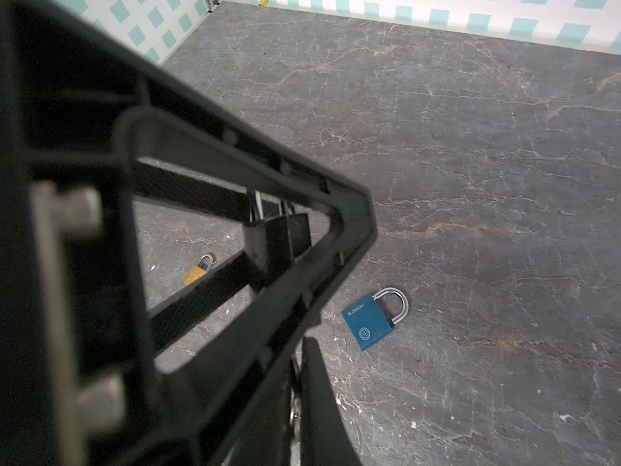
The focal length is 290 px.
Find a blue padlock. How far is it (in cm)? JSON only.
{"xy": [368, 322], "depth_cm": 27.8}
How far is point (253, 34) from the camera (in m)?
0.578
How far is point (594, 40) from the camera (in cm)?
40.0
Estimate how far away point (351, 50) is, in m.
0.487
